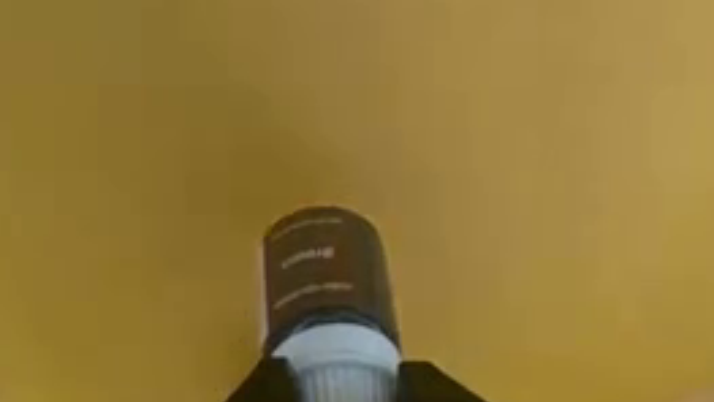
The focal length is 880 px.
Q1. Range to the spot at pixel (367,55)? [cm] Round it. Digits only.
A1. 13

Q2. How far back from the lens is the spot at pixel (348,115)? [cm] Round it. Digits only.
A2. 13

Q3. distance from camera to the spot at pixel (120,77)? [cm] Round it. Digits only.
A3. 12

